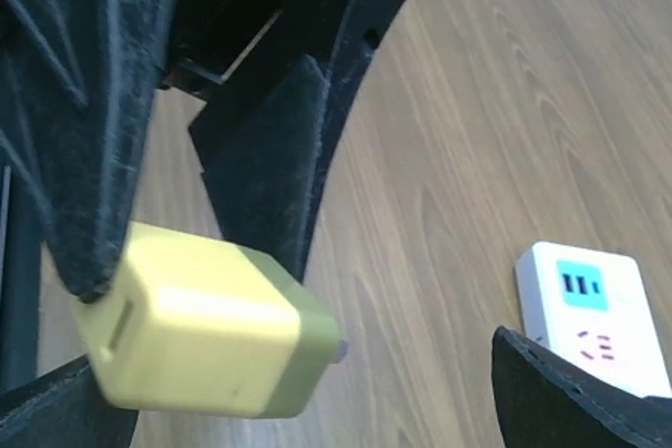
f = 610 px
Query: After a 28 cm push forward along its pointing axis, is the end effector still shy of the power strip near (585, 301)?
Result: no
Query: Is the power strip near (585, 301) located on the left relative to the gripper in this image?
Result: no
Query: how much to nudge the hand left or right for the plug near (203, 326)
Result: To line the gripper up with the plug near (203, 326), it needs to move 2.0 cm to the left.
